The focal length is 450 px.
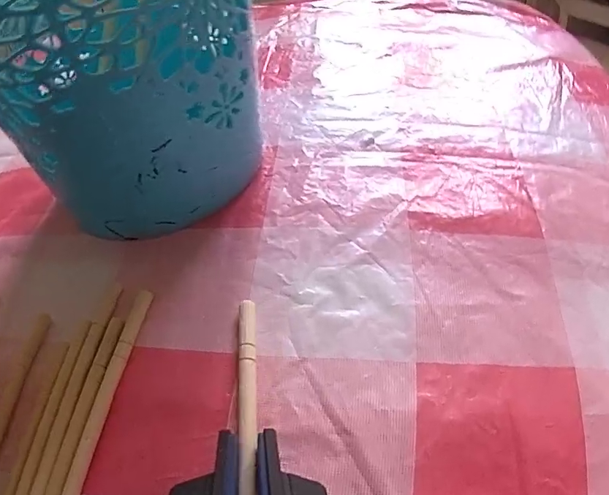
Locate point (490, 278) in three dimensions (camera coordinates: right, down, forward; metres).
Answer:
(0.068, 0.009, 0.155)

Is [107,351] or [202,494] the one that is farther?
[107,351]

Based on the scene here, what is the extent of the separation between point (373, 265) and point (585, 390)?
0.289 ft

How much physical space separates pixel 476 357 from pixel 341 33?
0.795ft

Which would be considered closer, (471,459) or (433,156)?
(471,459)

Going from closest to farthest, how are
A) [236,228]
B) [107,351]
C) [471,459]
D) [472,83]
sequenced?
1. [471,459]
2. [107,351]
3. [236,228]
4. [472,83]

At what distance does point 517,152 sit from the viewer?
0.200 meters

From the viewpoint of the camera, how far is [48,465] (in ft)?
0.387

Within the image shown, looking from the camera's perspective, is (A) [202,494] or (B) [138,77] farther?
(B) [138,77]

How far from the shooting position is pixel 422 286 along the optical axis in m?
0.155

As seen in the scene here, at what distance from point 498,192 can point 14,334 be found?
0.698 ft

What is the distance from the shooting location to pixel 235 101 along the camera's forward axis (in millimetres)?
165

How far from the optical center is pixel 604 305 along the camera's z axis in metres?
0.143

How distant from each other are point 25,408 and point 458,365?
153 millimetres

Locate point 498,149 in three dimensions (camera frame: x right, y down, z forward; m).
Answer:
(0.094, -0.050, 0.201)

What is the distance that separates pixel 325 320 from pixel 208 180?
7.2 centimetres

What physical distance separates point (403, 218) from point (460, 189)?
33 millimetres

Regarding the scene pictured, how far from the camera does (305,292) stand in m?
0.157

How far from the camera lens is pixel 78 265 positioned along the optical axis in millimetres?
176

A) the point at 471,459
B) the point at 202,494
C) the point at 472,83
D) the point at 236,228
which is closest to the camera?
the point at 202,494

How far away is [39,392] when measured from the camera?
0.450 feet

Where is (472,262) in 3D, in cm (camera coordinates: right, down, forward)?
(6.3, 0.4, 16.0)

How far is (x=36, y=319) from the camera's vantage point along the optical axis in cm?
15.9
